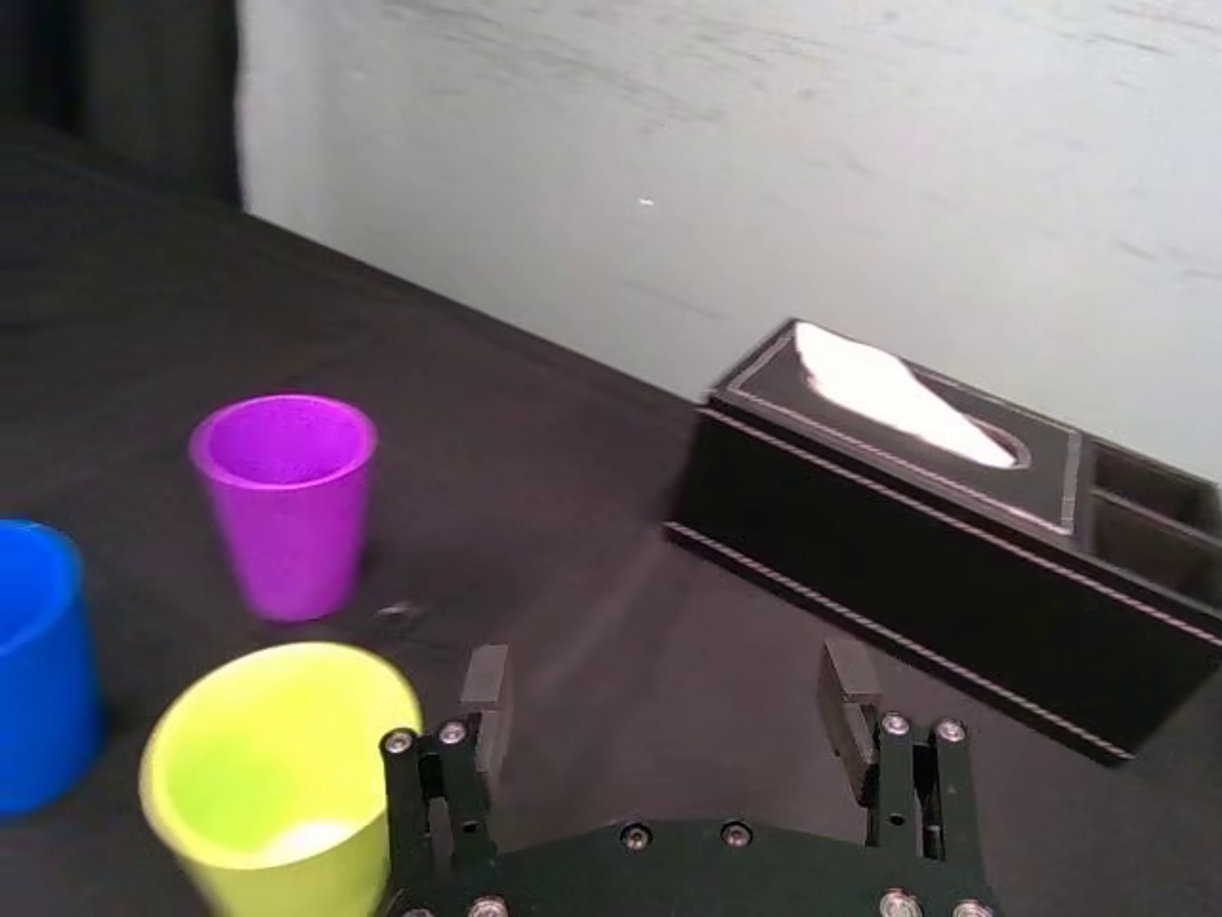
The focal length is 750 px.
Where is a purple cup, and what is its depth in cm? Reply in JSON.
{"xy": [281, 459], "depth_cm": 32.9}
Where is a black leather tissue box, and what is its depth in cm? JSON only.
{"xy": [1054, 581], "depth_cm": 31.3}
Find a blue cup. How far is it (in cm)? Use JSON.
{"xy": [48, 677], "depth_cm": 21.7}
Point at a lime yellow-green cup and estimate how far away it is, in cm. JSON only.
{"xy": [260, 768], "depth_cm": 22.4}
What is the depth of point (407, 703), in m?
0.21
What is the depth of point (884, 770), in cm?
14.7
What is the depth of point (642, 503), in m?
0.44
